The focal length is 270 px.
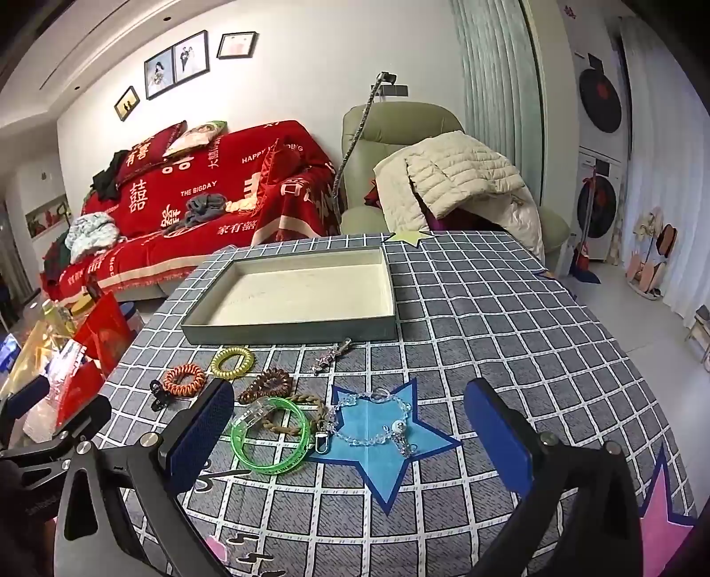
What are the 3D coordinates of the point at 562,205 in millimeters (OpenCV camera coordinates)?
(1195, -544, 1092)

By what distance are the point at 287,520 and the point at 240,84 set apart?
233.8 centimetres

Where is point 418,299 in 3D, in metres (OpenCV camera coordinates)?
(0.104, -0.005, 0.392)

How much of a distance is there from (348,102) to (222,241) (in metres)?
1.30

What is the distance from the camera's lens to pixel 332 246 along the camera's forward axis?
0.59 meters

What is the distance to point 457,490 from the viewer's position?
6.55 inches

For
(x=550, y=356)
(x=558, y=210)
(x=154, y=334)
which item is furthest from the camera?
(x=558, y=210)

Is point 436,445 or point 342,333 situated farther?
point 342,333

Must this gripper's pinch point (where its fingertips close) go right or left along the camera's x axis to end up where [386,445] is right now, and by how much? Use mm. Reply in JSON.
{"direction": "right", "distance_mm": 32}

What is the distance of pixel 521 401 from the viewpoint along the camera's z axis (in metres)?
0.22

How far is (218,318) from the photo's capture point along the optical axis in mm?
396

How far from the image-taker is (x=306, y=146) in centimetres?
153.7

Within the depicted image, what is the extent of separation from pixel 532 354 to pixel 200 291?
561mm

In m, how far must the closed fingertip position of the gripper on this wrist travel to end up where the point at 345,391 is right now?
0.15

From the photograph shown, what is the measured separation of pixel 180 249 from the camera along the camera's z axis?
1.21 meters

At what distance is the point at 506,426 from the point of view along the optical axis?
0.225 ft

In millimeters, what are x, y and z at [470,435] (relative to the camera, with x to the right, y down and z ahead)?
(110, 118, 207)

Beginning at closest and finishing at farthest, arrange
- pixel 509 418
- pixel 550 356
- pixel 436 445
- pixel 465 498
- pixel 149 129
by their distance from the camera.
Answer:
pixel 509 418 < pixel 465 498 < pixel 436 445 < pixel 550 356 < pixel 149 129

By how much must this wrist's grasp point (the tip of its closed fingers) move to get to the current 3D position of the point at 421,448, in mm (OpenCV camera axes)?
(62, 89, 76)

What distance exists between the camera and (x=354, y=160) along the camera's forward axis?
127.7cm

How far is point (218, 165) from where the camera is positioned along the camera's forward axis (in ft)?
5.03

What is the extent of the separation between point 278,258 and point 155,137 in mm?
2074

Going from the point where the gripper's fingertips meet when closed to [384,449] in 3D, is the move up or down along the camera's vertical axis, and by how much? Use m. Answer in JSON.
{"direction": "down", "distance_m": 0.089}

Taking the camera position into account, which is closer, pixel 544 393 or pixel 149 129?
pixel 544 393

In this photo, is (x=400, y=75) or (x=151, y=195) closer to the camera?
(x=400, y=75)

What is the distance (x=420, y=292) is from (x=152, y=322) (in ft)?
1.54

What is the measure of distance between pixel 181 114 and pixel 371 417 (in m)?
2.50
